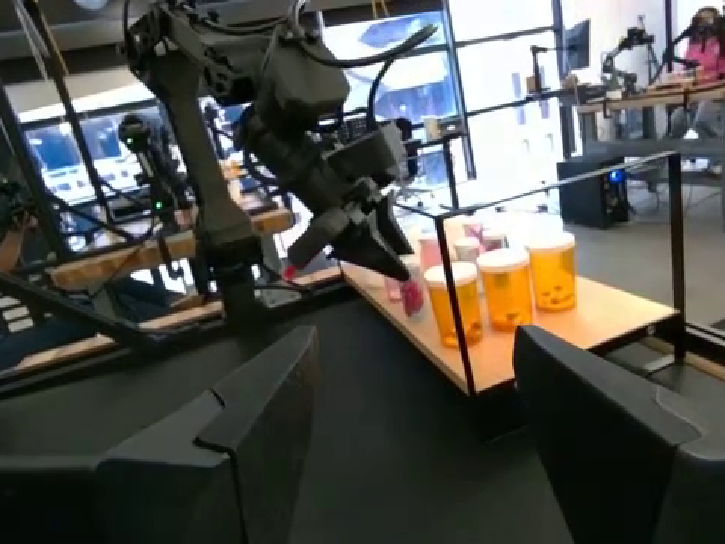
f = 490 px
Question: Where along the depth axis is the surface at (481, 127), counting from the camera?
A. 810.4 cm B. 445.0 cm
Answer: B

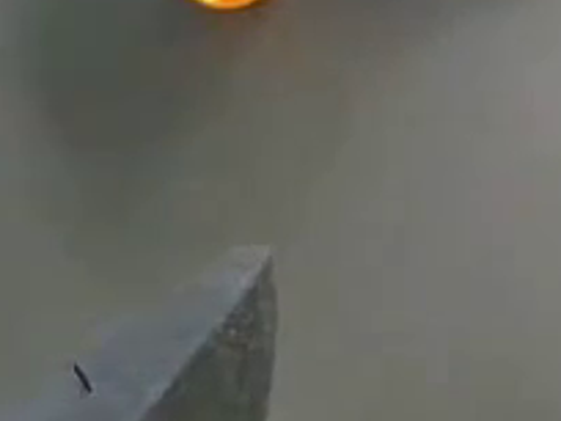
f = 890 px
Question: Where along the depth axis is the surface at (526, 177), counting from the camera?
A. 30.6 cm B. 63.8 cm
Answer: A

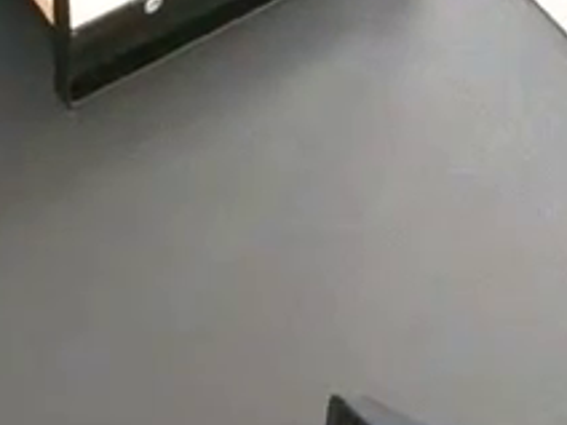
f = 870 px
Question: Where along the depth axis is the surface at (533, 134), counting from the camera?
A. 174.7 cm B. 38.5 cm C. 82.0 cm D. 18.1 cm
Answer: B

